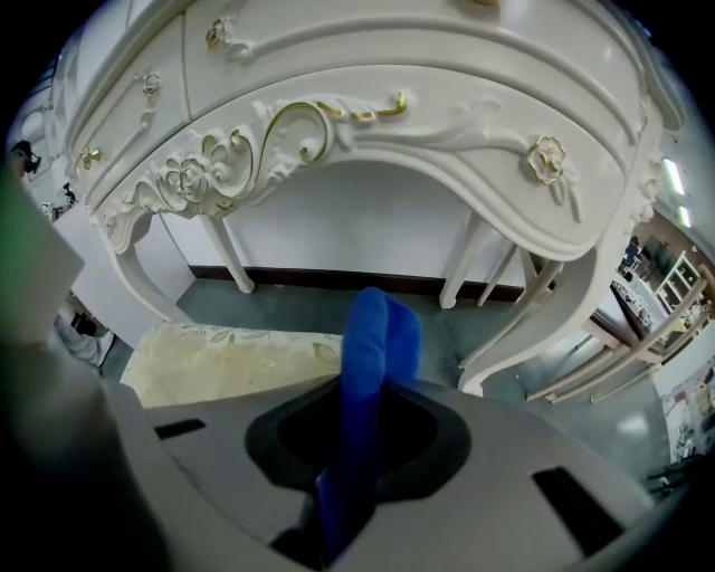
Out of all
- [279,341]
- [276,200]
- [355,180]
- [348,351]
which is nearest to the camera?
[348,351]

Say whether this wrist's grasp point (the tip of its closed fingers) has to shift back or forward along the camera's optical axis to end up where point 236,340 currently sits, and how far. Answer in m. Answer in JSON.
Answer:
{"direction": "forward", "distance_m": 0.024}

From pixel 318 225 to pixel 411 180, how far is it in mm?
339

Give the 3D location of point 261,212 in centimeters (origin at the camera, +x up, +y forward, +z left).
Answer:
(28.4, 53.6, 36.4)

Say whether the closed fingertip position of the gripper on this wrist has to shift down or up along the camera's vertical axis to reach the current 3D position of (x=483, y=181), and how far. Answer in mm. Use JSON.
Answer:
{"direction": "up", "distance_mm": 113}

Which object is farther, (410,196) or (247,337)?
(410,196)

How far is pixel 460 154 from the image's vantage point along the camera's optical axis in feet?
0.22

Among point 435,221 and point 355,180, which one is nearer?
point 355,180

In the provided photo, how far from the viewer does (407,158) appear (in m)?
0.08

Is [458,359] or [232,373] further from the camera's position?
[458,359]

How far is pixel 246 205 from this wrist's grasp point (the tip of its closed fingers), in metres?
0.15

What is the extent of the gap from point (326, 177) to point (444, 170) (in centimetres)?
48.8

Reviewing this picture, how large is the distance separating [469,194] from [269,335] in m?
0.18

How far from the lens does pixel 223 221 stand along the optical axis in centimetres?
55.5

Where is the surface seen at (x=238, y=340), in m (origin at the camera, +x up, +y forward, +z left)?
(-0.046, 0.131, 0.112)

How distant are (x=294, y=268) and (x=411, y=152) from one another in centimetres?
72.5

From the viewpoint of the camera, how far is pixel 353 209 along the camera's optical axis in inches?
20.38

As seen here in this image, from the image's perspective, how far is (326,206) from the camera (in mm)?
517

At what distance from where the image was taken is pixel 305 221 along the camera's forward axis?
561mm

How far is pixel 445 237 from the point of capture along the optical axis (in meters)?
0.55

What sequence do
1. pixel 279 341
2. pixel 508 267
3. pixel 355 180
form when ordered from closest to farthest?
pixel 279 341 < pixel 355 180 < pixel 508 267

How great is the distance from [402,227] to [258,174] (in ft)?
1.71

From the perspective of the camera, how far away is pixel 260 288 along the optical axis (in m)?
0.77

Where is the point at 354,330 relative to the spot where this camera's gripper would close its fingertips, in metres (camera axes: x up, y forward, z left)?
(0.027, 0.003, -0.003)

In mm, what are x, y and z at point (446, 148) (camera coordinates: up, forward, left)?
(73, 66, -44)

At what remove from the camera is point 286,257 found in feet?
2.23

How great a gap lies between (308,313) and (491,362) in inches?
24.99
